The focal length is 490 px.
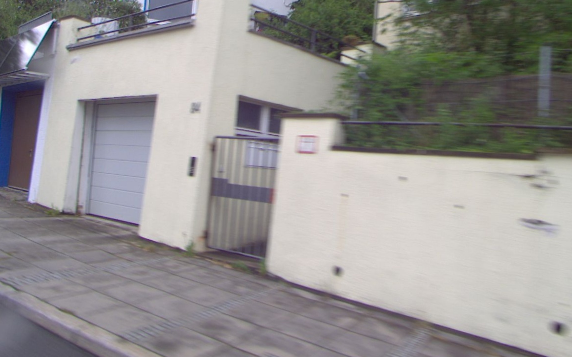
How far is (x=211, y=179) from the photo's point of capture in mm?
6606

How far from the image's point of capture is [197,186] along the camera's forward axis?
6.54 metres

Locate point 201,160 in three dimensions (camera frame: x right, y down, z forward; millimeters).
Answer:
(-1136, -237, 6548)

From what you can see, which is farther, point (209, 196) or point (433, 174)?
point (209, 196)

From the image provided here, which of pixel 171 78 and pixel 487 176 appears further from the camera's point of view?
pixel 171 78

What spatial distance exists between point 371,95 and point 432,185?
148cm

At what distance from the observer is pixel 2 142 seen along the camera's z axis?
37.9ft

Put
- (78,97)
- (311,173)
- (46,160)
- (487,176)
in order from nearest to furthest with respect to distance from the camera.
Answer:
(487,176)
(311,173)
(78,97)
(46,160)

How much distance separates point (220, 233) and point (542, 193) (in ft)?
13.4

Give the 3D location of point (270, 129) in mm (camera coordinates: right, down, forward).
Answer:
(-244, -748, 7638)

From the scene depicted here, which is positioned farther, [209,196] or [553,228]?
[209,196]

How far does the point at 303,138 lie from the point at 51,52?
21.5 feet

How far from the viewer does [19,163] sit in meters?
11.4

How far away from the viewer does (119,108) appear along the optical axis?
860 cm

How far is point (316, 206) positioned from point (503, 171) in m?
1.94

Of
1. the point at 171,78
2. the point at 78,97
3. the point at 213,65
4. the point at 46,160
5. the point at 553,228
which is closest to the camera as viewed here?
the point at 553,228

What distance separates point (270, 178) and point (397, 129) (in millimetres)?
2683

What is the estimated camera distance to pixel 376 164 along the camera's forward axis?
5116 mm

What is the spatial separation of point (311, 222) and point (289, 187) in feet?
1.64

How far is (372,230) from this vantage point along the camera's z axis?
5.09m

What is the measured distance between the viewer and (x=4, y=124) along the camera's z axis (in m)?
11.5

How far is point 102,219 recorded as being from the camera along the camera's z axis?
342 inches

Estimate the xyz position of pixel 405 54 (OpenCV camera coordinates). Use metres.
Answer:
(1.72, -1.71, 6.96)
